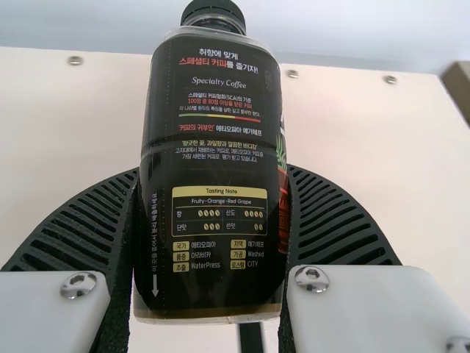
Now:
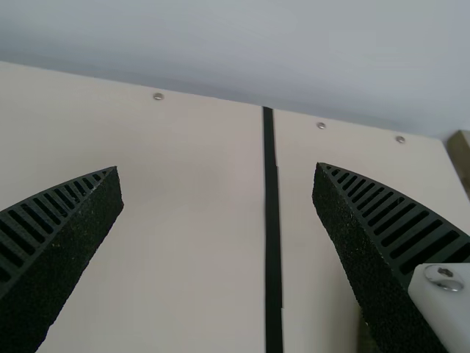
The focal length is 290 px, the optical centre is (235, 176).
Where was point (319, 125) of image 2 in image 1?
[289, 74]
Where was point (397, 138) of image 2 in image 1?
[386, 79]
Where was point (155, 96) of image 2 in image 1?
[70, 61]
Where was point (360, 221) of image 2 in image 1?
on the gripper
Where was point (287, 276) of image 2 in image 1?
hidden
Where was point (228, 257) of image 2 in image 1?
hidden
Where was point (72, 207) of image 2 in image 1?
on the gripper
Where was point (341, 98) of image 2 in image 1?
[314, 37]
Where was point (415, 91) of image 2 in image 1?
[403, 17]
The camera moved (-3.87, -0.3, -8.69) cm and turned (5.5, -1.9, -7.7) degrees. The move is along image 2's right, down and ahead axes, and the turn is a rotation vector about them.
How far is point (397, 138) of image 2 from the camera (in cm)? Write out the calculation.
In image 1: (386, 79)
Lens distortion: small
With the camera's turn undone = (386, 79) rotated by (-5.5, 1.9, 7.7) degrees = (404, 129)
Shift in y = 129 - 138 = -9 px, too small to triangulate
Depth ≈ 48.2 cm
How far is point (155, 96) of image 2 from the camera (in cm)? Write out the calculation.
In image 1: (70, 61)
Lens distortion: small
With the camera's turn undone = (70, 61) rotated by (-5.5, 1.9, 7.7) degrees = (102, 75)
Shift in x = 102 - 155 = -53 px
Pixels from centre = 102 - 235 = -133 px
Depth = (focal length · move right - pixels from centre · move ahead) / shift = (290 · (-3.87) - (-133) · (-8.69)) / (-53) = (-1122.3 - 1155.77) / (-53) = -2278.07 / (-53) = 43.0 cm
